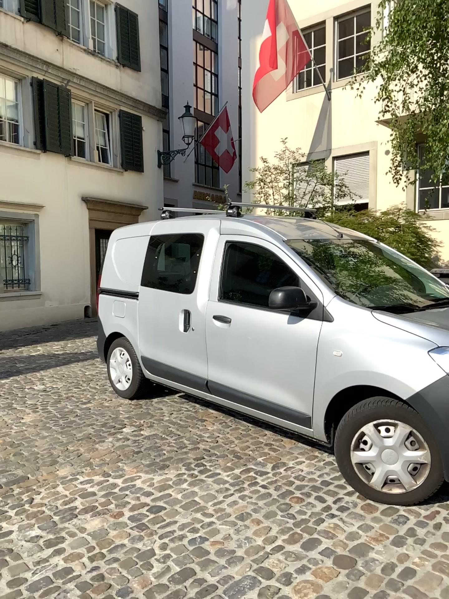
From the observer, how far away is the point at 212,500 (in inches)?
112

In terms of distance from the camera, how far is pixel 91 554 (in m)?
2.38

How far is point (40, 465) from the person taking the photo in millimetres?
3336

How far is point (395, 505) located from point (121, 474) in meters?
1.67

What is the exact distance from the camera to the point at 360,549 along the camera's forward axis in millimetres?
2369

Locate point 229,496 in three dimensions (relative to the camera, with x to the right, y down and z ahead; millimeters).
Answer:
(22, 1157, 2902)

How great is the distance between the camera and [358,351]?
9.30 feet

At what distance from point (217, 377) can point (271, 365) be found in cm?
58

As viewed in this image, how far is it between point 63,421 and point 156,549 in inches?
81.4

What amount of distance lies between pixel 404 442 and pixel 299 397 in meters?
0.70

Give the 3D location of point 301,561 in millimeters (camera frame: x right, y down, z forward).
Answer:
(351, 1215, 2289)

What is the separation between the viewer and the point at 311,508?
275 cm

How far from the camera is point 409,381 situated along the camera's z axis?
260 cm

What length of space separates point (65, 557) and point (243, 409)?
1.94m

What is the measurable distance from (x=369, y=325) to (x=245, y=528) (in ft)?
4.26

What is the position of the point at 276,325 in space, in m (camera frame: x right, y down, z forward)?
(0.34, 0.18, 3.31)

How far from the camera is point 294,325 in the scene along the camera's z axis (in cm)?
320

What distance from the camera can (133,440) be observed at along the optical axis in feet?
12.4
